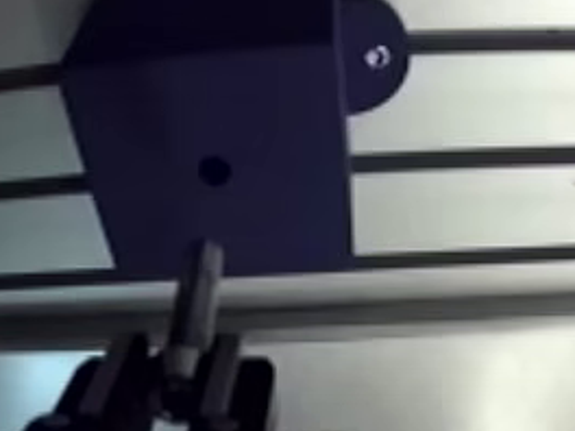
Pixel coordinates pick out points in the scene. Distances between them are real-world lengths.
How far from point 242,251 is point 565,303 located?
170 millimetres

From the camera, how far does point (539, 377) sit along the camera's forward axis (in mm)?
369

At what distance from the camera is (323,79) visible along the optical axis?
0.214 metres

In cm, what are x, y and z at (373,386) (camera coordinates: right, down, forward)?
(3.9, 7.8, 37.7)

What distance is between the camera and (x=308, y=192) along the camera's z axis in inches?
9.30

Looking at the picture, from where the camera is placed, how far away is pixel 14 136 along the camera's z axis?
313 millimetres

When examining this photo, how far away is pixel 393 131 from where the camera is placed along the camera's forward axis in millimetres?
305

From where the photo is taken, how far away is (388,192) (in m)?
0.323

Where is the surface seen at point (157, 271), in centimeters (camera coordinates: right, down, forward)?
(-4.0, 1.7, 25.7)

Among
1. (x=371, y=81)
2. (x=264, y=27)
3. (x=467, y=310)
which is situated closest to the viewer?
(x=264, y=27)

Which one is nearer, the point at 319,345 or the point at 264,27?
the point at 264,27

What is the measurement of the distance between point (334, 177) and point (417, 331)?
0.469ft

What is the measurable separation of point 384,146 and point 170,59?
4.67 inches

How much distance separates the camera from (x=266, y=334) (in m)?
0.363

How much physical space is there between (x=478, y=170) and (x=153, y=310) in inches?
6.13

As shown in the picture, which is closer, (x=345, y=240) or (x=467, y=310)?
(x=345, y=240)

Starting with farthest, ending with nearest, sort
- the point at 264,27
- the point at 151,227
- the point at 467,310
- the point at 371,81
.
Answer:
the point at 467,310 → the point at 371,81 → the point at 151,227 → the point at 264,27

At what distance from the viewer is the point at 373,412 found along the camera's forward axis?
1.281ft

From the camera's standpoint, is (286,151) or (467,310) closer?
(286,151)

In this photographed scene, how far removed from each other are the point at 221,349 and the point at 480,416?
0.842 ft

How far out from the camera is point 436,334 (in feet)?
1.162

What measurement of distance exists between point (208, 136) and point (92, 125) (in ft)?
0.105

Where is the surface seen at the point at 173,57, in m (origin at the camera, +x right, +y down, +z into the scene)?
(-0.030, -0.041, 0.213)
